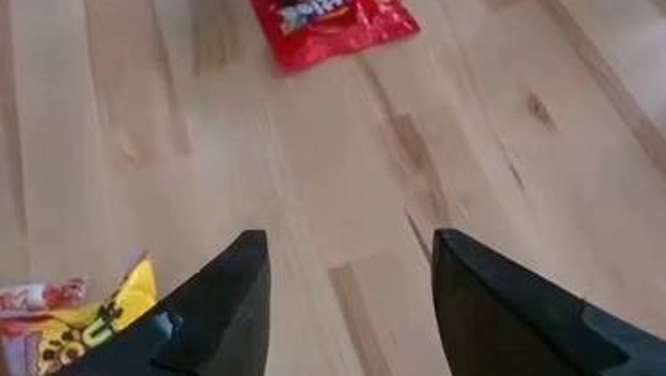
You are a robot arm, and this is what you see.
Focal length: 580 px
What margin of depth does pixel (8, 27) have over pixel (266, 196)?

0.058 m.

What is the direct line distance between pixel (652, 72) and pixel (479, 122)?

0.095 m.

Which object, pixel (72, 323) or pixel (652, 72), has more distance to the camera?

Pixel (652, 72).

Which one's further back, pixel (50, 257) or pixel (460, 334)?

Pixel (50, 257).

Roughly how far is pixel (50, 257) from pixel (460, 334) in the actual scene?

0.232 m.

Distance of pixel (479, 122) from the lens?

0.293 m.

